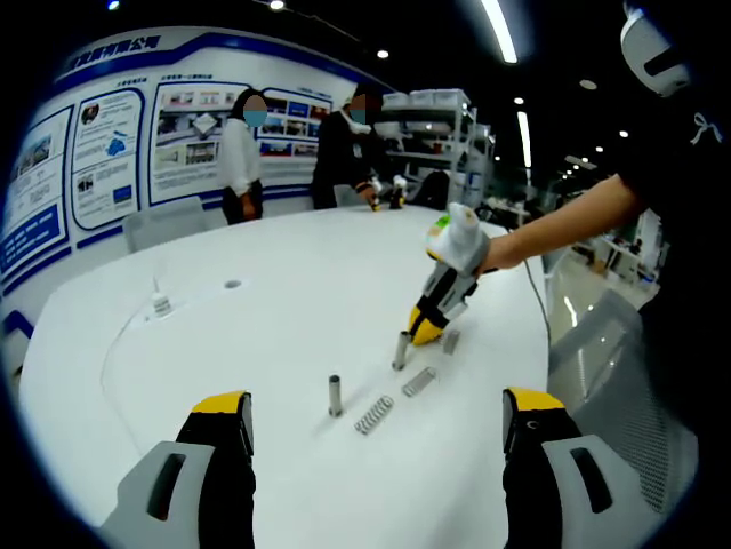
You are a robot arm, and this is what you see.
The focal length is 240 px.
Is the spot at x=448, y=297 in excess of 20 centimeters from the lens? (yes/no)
yes
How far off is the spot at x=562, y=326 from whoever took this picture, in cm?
155.7
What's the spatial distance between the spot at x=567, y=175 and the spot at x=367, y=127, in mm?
4603
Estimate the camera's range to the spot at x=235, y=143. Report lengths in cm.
104.3
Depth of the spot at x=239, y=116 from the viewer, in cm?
101.5
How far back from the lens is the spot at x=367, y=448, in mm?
199
